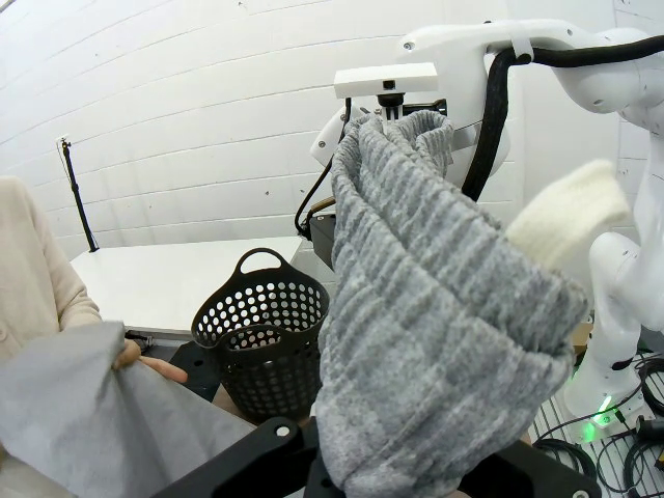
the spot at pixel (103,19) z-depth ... 140.2 cm.
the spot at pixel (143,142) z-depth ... 167.5 cm.
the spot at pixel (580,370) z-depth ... 65.8 cm.
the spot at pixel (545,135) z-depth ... 139.8 cm.
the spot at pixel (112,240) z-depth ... 193.7 cm.
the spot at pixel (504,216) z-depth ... 158.0 cm.
